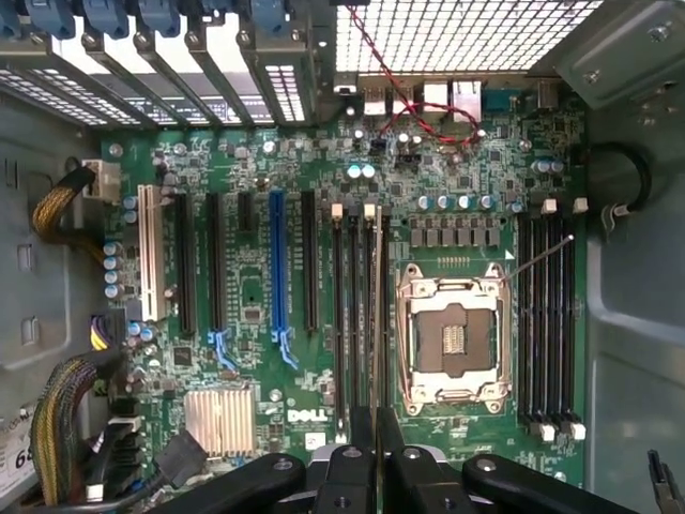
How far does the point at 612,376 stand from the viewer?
0.27 meters

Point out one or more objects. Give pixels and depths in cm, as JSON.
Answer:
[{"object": "ram", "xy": [378, 320], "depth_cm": 28.3}, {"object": "CPU socket", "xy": [451, 339], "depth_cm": 28.7}]

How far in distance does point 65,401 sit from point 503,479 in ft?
0.67

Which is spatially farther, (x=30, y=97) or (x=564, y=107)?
(x=564, y=107)

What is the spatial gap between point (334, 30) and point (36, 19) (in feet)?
0.39

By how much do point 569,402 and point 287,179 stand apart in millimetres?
245

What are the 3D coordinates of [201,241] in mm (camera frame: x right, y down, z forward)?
(-93, -14, 281)

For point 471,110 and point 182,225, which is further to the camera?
point 182,225

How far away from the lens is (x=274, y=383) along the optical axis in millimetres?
287

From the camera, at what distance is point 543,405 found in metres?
0.29

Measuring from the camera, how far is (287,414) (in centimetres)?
28.8

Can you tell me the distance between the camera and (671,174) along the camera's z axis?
215mm

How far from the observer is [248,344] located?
0.935 feet

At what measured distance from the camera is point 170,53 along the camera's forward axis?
0.576ft

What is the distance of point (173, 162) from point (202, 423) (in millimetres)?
175

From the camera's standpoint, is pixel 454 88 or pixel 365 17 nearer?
pixel 365 17

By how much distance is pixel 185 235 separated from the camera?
0.28 m

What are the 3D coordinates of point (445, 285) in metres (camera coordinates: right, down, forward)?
(0.070, 0.016, 0.285)
